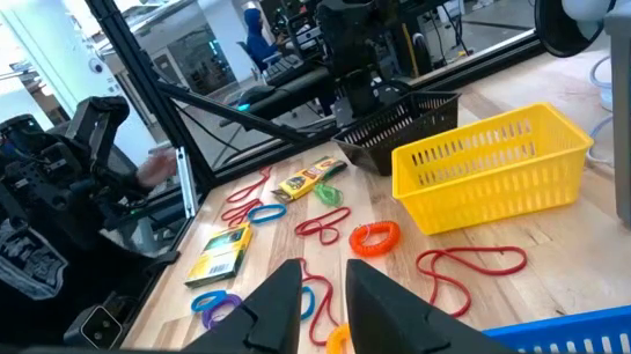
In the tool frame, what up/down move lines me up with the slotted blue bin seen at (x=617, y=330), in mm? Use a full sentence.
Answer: In the tool frame, the vertical correction needed to align with the slotted blue bin seen at (x=617, y=330) is 56 mm down.
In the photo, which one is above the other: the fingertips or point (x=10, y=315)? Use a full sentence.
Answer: In the photo, the fingertips are above point (x=10, y=315).
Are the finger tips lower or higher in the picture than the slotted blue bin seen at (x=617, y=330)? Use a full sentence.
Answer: In the picture, the finger tips appear higher than the slotted blue bin seen at (x=617, y=330).
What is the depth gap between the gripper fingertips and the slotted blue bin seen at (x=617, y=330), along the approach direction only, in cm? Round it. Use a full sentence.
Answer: The approach-axis offset between the TCP and the slotted blue bin seen at (x=617, y=330) is 4 cm.
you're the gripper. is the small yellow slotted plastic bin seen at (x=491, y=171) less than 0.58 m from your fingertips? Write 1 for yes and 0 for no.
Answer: 1
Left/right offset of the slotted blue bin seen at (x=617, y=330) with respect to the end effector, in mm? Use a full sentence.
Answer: The sideways correction needed to align the end effector with the slotted blue bin seen at (x=617, y=330) is 140 mm right.
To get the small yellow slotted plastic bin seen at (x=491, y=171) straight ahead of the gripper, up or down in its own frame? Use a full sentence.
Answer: In the tool frame, pointing straight at the small yellow slotted plastic bin seen at (x=491, y=171) requires the gripper to move down.
